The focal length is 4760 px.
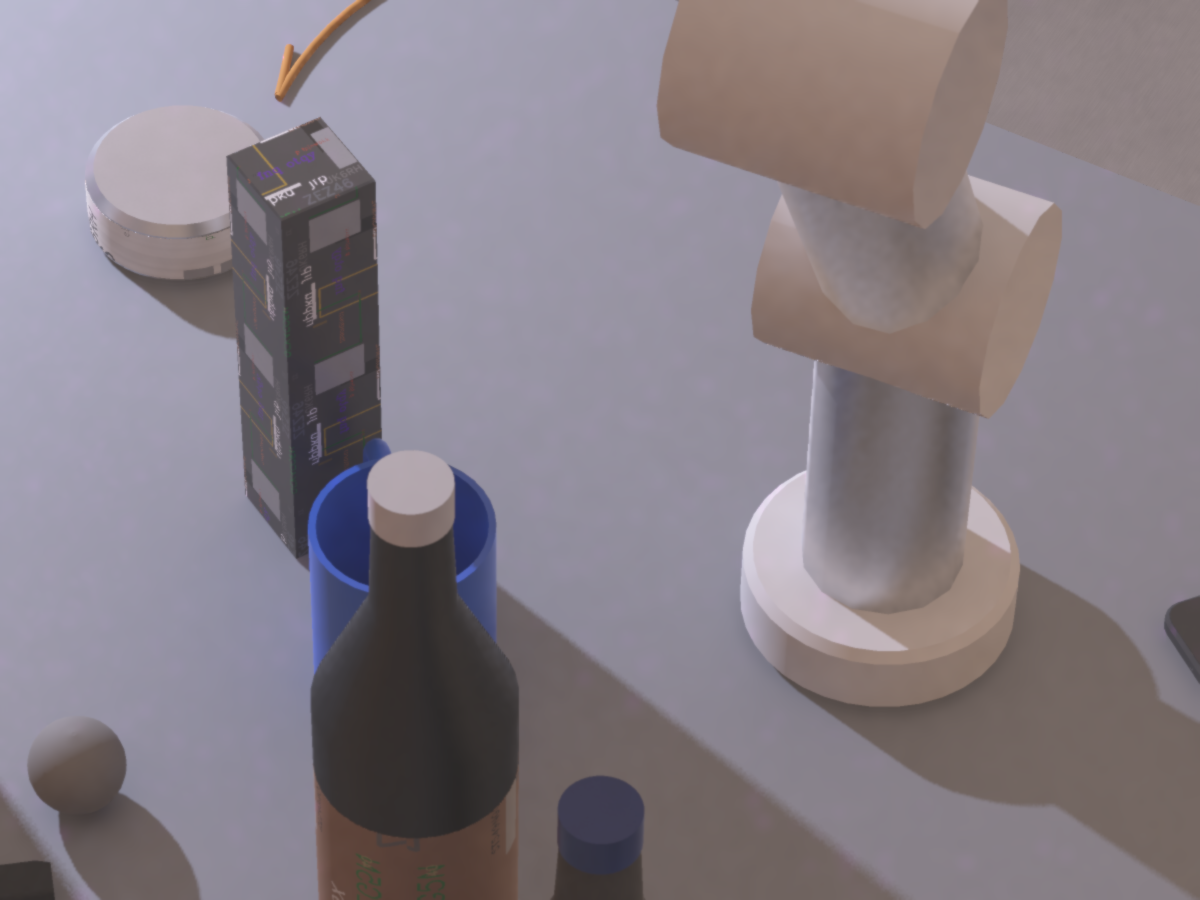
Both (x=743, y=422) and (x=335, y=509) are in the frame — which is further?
(x=743, y=422)

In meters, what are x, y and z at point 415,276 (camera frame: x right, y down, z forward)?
(-0.083, -0.078, 2.134)

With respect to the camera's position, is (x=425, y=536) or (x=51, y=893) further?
(x=51, y=893)

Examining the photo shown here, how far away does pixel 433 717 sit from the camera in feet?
5.559

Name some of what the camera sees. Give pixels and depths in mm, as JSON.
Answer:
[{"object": "bottle", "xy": [415, 717], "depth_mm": 1693}, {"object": "can", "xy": [166, 191], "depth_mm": 2118}]

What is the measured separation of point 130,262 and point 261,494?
0.517ft

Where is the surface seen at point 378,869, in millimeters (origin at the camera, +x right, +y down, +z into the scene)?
(-81, 154, 1747)

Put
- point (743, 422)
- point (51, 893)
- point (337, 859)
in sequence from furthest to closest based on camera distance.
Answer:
point (743, 422) → point (51, 893) → point (337, 859)

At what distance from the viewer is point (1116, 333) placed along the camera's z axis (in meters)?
2.118

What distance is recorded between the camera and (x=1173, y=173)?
3.170m

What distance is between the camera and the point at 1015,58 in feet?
10.641

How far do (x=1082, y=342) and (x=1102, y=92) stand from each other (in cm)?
113.3

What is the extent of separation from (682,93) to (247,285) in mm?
352

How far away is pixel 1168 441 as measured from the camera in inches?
81.64

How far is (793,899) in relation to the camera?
1.901 meters

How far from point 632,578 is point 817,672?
3.98 inches

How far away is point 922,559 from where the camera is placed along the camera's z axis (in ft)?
6.356

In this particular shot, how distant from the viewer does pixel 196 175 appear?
2.125m
